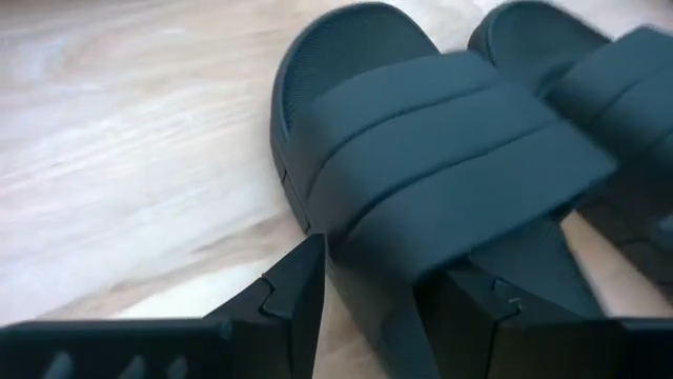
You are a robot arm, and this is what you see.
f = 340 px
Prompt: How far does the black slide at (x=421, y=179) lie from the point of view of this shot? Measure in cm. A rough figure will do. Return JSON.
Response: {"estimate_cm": 10}

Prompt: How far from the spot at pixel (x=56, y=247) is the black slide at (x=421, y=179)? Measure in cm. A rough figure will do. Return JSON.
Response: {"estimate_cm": 13}

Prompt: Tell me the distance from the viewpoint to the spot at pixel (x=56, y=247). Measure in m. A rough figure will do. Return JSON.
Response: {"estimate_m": 0.12}

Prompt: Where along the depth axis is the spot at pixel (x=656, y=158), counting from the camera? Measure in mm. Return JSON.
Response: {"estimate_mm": 128}

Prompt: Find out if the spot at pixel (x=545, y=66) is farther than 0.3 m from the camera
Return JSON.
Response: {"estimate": false}

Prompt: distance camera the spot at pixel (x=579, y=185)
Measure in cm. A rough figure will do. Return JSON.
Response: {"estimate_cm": 10}

